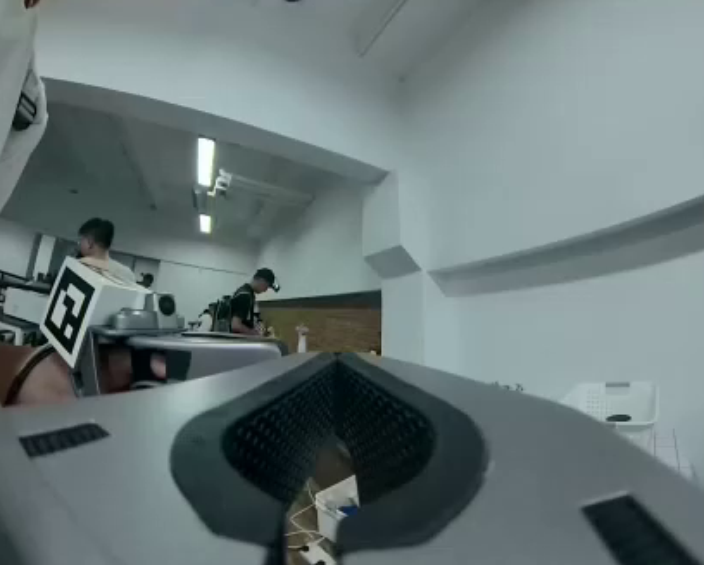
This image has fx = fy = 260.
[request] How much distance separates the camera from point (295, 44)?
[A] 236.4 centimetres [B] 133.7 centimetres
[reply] B
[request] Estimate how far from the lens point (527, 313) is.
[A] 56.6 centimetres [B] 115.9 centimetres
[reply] B
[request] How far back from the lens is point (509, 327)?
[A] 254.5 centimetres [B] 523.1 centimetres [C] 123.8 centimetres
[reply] C
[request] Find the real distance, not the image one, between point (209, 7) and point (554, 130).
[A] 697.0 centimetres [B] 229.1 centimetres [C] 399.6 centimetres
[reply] B
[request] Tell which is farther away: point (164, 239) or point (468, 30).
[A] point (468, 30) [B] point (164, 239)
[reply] B
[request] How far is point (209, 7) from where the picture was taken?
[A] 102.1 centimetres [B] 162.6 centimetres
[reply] A
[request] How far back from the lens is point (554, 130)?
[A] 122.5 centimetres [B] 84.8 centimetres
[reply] B
